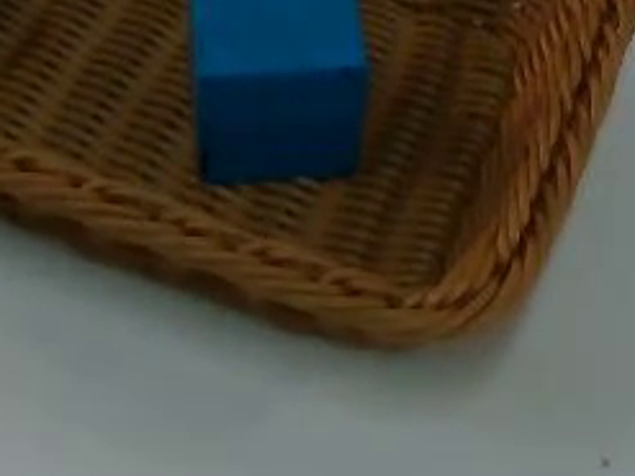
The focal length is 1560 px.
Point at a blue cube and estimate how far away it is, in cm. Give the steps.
Position in the image: (278, 52)
Edges: (193, 71), (365, 63)
Span in the image = √((365 − 193)² + (71 − 63)²) = 172 px
Real span ≈ 5.0 cm
Distance = focal length × real span / span in the image = 1560 × 5.0 / 172 = 45.3 cm
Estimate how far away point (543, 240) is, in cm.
41.9
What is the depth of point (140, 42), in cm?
54.1
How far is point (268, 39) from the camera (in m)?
0.461
